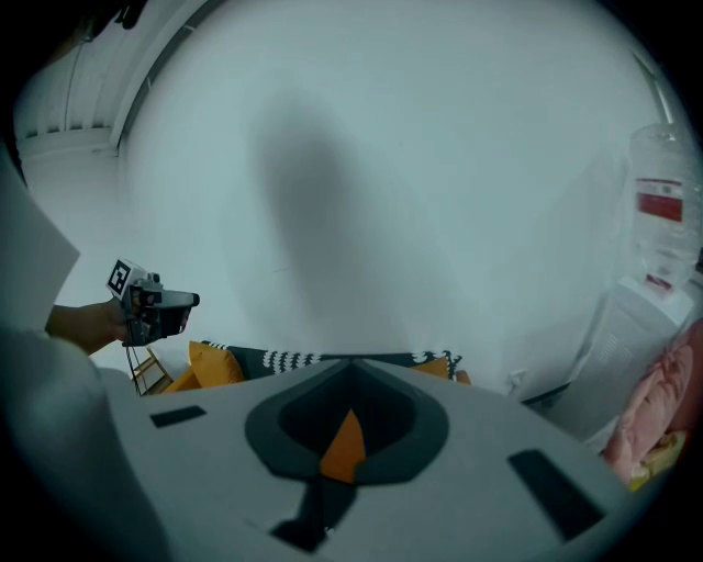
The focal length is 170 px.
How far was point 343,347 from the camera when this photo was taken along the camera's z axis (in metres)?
0.59

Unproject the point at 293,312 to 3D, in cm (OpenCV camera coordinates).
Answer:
(-20.8, 11.6, 57.5)

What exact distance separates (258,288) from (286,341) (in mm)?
257

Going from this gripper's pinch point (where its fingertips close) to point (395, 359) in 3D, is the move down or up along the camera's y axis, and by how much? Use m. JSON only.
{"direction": "down", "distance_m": 0.215}

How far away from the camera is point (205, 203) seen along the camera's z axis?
1.598 ft

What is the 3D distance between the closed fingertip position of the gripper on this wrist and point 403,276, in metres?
0.36

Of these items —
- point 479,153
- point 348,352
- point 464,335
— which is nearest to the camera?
point 479,153

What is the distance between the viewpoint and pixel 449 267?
15.49 inches

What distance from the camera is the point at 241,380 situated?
0.66 metres

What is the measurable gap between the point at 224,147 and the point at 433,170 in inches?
25.64

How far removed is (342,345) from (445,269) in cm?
42.8

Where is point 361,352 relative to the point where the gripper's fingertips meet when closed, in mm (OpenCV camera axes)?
(45, 213, 469)

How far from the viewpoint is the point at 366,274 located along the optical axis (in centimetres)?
45.6

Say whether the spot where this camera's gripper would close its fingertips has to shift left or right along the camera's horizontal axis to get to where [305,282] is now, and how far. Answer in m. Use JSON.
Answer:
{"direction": "left", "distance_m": 0.137}

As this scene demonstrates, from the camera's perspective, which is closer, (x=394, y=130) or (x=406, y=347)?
(x=394, y=130)

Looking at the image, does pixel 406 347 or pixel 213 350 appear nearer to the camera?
pixel 406 347

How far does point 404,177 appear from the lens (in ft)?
1.11

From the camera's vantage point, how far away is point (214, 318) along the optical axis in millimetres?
755

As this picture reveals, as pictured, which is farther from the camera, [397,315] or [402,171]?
[397,315]

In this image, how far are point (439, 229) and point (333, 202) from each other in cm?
27.4

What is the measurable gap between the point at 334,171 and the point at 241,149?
1.102 ft

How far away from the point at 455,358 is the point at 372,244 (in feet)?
1.55

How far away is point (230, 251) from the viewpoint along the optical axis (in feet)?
1.78

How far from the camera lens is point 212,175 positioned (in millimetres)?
436

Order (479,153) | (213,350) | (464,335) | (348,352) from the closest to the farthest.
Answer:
(479,153) → (464,335) → (348,352) → (213,350)

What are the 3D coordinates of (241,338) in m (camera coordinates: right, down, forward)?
(-0.574, 0.306, 0.746)

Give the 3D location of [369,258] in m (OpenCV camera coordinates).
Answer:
(0.048, -0.057, 0.436)
